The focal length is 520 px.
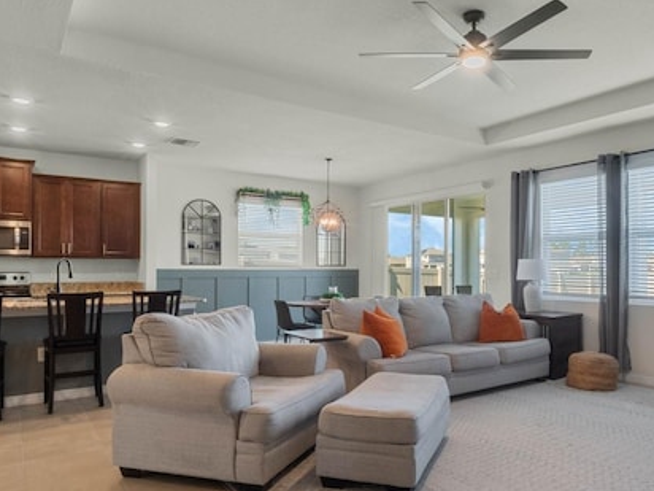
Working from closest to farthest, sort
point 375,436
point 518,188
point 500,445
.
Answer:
point 375,436
point 500,445
point 518,188

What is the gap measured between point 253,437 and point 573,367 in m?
3.51

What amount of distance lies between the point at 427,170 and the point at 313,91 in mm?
3372

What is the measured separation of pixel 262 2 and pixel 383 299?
2.73m

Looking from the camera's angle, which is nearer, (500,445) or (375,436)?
(375,436)

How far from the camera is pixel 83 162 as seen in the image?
288 inches

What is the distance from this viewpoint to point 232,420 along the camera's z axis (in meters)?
2.78

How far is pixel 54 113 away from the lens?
545cm

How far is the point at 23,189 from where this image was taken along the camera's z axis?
22.0 ft

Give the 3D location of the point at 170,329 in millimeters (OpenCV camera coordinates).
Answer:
(-849, 469, 3013)

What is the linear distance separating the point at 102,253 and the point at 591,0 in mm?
6253

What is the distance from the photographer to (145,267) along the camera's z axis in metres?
7.11

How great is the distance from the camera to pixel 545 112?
215 inches

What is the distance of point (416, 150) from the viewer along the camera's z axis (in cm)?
651

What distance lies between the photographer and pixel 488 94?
4964 mm

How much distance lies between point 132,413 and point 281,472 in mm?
884

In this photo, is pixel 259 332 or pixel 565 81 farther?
pixel 259 332

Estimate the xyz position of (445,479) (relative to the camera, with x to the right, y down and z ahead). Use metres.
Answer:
(0.66, 1.29, 2.79)

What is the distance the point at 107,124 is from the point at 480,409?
464 cm

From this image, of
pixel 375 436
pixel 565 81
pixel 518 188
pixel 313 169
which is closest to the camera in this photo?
pixel 375 436

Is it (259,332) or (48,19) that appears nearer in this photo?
(48,19)

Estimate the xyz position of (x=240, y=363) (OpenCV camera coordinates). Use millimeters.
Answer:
(-542, 760, 3444)

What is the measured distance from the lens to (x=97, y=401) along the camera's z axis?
4773 millimetres
